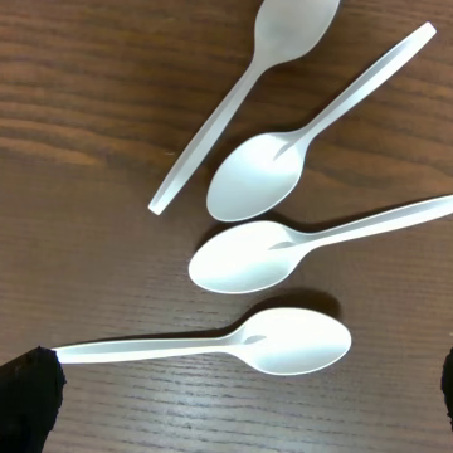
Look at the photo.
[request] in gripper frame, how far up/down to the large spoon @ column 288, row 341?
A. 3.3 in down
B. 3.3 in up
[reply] A.
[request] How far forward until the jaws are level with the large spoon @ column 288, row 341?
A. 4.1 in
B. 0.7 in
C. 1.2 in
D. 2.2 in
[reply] A.
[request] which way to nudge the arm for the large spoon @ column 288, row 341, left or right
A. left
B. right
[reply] B.
